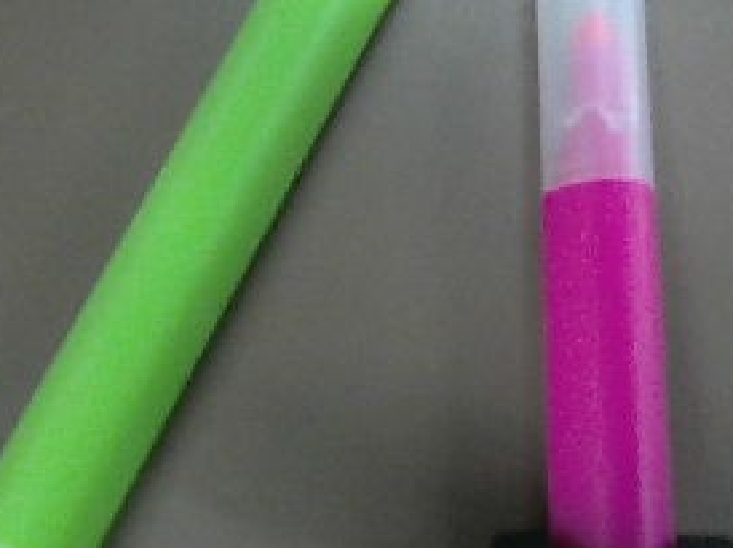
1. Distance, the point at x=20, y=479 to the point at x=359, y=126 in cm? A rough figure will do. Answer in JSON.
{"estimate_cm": 6}
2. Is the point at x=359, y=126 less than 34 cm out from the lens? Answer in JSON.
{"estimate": true}
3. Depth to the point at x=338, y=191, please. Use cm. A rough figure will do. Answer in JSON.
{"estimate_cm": 17}
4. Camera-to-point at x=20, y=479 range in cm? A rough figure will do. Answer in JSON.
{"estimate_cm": 16}
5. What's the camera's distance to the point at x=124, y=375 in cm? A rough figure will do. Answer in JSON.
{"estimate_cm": 16}
